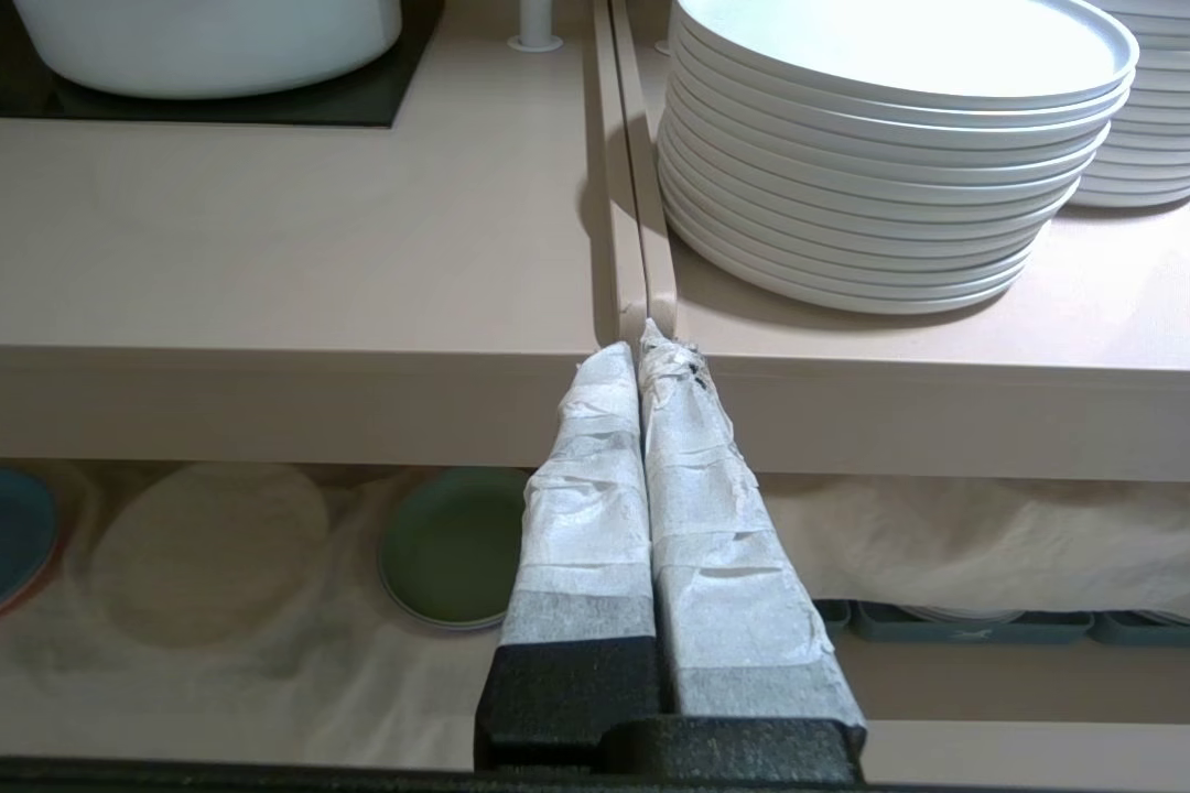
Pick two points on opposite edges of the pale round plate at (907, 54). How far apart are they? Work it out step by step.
Actual size ≈ 18.5 cm
Edges: (726, 54), (1137, 54)
Size in pixels = 1137 − 726 = 411 px
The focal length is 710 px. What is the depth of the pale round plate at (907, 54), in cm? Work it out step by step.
Depth = focal length × actual size / size in pixels = 710 × 18.5 / 411 = 32.0 cm
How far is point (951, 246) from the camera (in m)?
0.34
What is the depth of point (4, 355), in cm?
34.5
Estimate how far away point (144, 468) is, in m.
0.81
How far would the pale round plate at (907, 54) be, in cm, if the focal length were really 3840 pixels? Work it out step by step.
Depth = focal length × actual size / size in pixels = 3840 × 18.5 / 411 = 172.8 cm
